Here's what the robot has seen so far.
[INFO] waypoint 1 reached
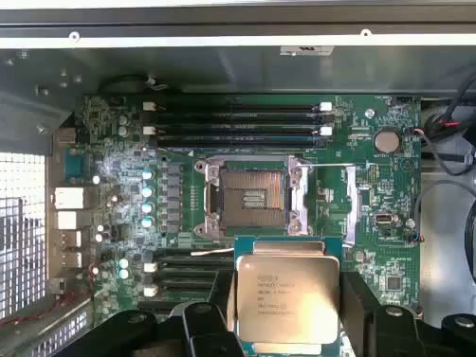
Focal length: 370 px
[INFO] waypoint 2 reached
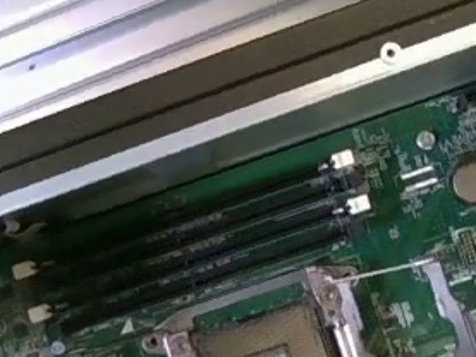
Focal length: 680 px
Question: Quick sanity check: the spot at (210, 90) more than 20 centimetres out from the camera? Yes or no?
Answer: No.

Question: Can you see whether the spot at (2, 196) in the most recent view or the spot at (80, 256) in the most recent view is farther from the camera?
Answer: The spot at (80, 256) in the most recent view.

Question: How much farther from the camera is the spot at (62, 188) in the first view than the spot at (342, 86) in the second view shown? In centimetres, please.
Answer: 14.9 centimetres.

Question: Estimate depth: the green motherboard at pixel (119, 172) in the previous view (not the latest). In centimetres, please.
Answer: 33.5 centimetres.

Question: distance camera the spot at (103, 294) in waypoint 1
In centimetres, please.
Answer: 33.7 centimetres.

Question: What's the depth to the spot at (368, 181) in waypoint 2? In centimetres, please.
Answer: 30.6 centimetres.

